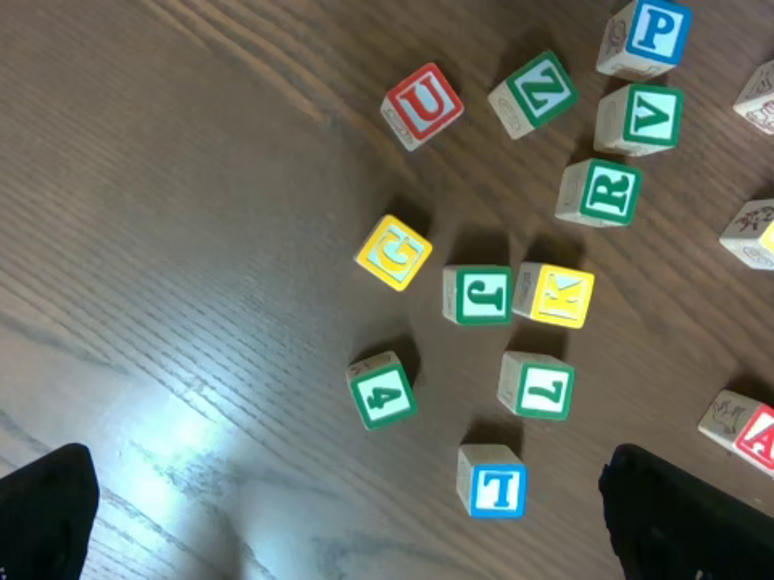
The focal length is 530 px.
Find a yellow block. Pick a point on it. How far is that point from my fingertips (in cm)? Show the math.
Where the fingertips would meet: pixel (340, 476), depth ≈ 9.5 cm
Yellow block: pixel (561, 290), depth ≈ 27.5 cm
Forward = object depth − fingertip depth = 27.5 − 9.5 = 18.0 cm
Right of the fingertips ≈ 11.4 cm
Down from the fingertips ≈ -3.4 cm
Distance = √(forward² + right² + down²) = √(18.0² + 11.4² + (-3.4)²) = 21.6 cm
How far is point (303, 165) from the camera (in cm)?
29.4
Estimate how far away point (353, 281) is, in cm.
30.1
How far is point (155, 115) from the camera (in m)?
0.29
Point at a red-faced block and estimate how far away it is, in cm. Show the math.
Position in the image: (423, 105)
Edge pixels: (403, 82), (438, 131)
Apparent span = √((438 − 403)² + (131 − 82)²) = 60 px
Actual span ≈ 3.0 cm
Depth = focal length × actual span ÷ apparent span = 530 × 3.0 ÷ 60 = 26.5 cm
